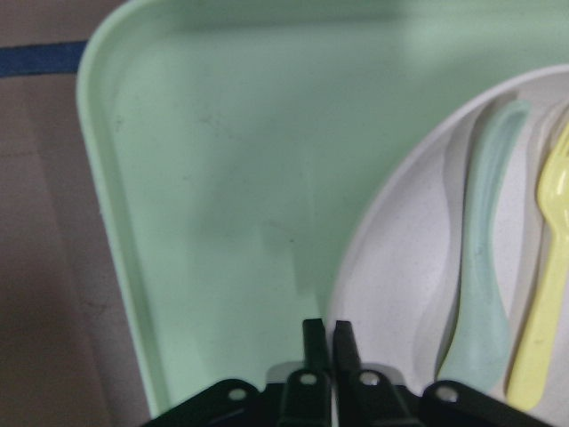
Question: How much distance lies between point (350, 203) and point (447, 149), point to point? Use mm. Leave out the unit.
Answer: 48

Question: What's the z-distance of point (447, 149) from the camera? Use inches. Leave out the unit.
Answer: 6.9

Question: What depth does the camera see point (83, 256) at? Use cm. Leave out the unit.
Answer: 16.7

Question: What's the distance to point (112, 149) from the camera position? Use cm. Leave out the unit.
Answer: 15.7

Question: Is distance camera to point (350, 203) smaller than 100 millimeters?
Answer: no

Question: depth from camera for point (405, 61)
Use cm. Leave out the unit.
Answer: 18.4

